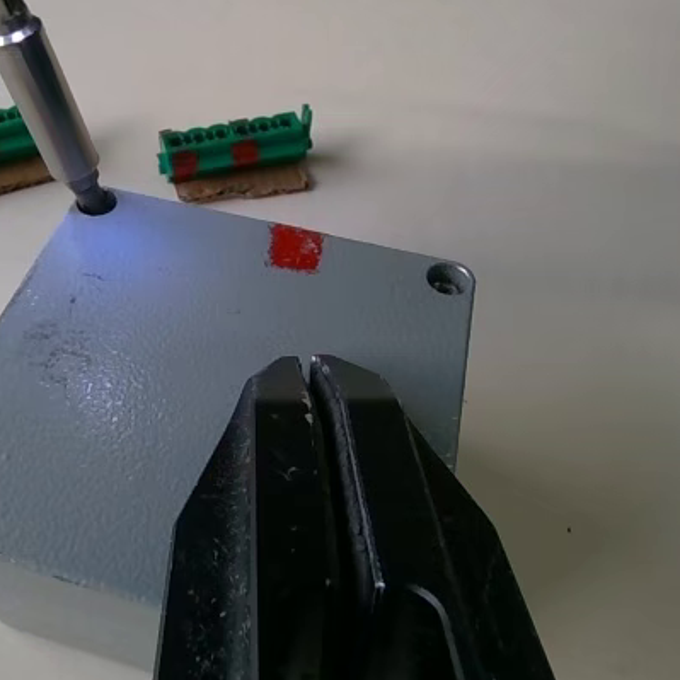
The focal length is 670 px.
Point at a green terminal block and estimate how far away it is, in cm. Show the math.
Location: (280, 138)
Opposite edges: (159, 158), (310, 131)
Size in pixels = sqrt((310 - 159)^2 + (158 - 131)^2) = 153 px
True size ≈ 4.8 cm
Distance from the camera = focal length * true size / size in pixels = 670 * 4.8 / 153 = 21.0 cm
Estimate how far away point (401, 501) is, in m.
0.07
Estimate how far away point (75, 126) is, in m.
0.12
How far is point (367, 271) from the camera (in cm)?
12.2
